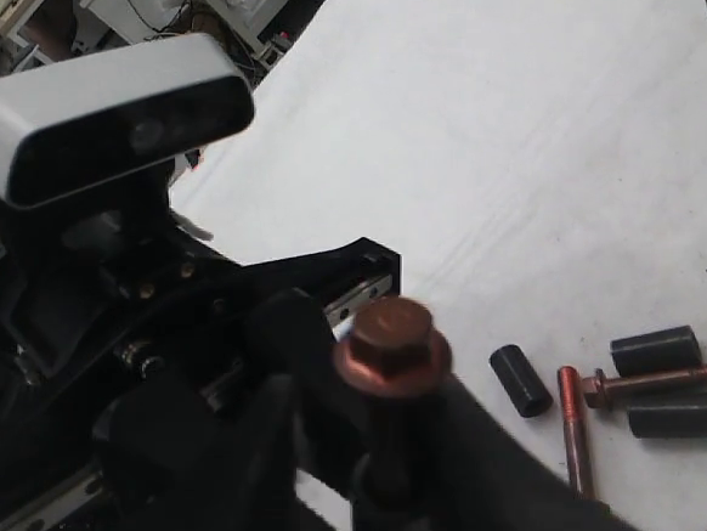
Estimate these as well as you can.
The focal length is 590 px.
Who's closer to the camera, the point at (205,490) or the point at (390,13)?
the point at (205,490)
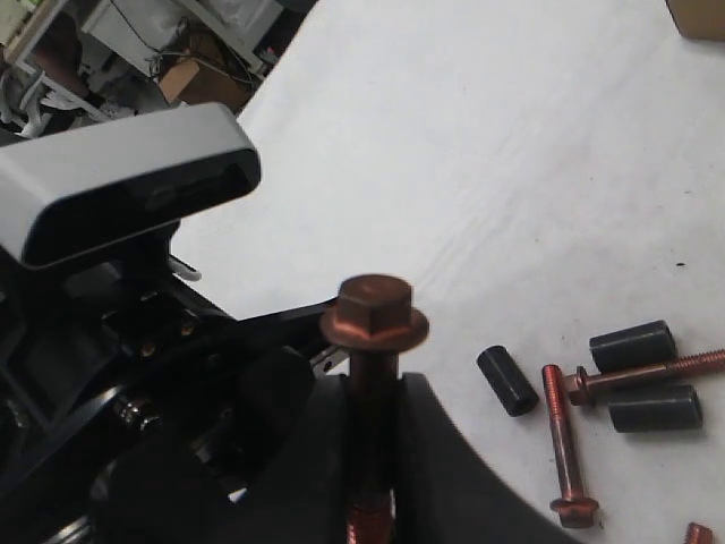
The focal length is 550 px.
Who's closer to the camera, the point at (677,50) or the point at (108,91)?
the point at (677,50)
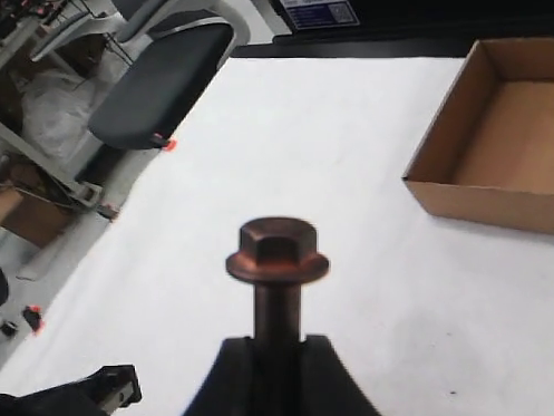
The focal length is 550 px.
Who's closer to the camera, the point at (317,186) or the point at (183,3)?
the point at (317,186)
